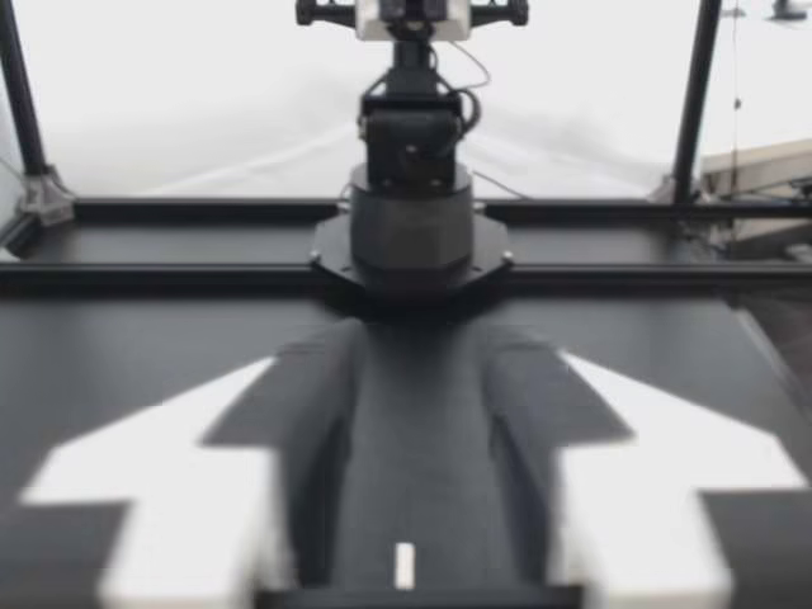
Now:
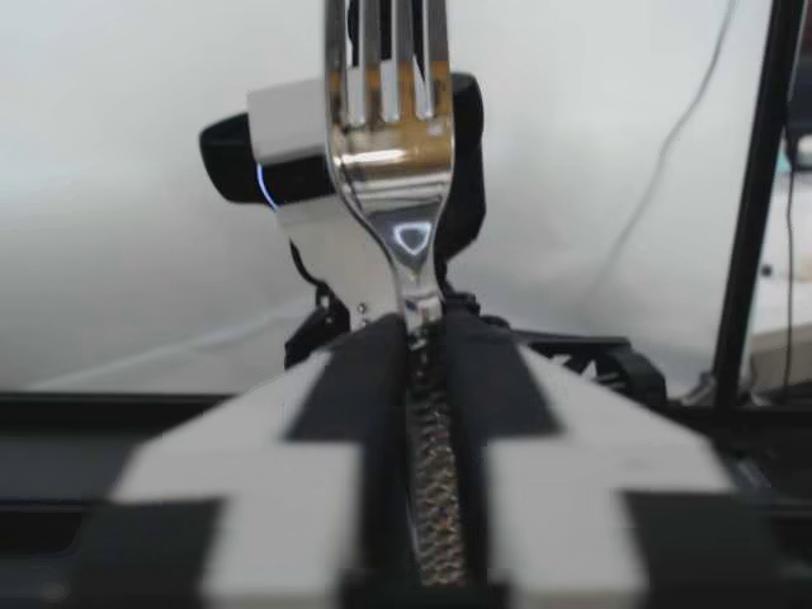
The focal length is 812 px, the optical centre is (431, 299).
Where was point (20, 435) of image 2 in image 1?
[131, 227]
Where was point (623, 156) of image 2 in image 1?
out of view
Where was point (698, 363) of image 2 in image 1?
[660, 169]
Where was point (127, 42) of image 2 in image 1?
out of view
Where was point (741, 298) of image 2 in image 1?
[695, 114]
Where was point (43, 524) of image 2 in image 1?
[165, 278]
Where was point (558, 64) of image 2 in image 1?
out of view
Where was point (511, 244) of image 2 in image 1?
[511, 75]
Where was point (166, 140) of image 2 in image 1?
out of view
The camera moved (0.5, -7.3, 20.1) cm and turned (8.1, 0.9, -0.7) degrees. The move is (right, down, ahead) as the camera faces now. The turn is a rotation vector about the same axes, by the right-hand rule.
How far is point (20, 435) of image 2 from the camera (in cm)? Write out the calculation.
Match in image 1: (131, 227)
Lens distortion: small
Without the rotation = (131, 227) rotated by (-8.1, -0.9, 0.7) degrees = (117, 338)
Disparity in x = 117 − 20 = 97 px
Pixels from centre = 117 − 431 = -314 px
Depth = (focal length × move right − pixels from centre × move ahead) ÷ disparity = (812 × 0.5 − (-314) × 20.1) ÷ 97 = (406 − (-6311.4)) ÷ 97 = 6717.4 ÷ 97 = 69.3 cm
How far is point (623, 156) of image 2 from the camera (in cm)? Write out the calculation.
Match in image 1: out of view, so can't triangulate
Depth ≈ 73.2 cm
